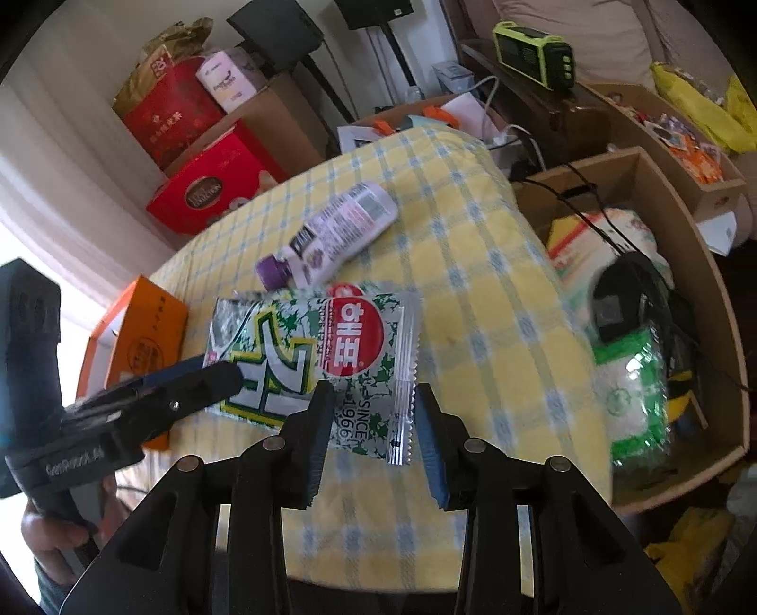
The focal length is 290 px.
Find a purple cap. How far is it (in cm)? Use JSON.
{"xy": [274, 272], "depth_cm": 21.3}
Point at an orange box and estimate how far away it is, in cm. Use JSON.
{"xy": [137, 338], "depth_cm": 21.6}
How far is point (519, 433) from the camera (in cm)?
12.0
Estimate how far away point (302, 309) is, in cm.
14.3
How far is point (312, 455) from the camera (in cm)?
7.5
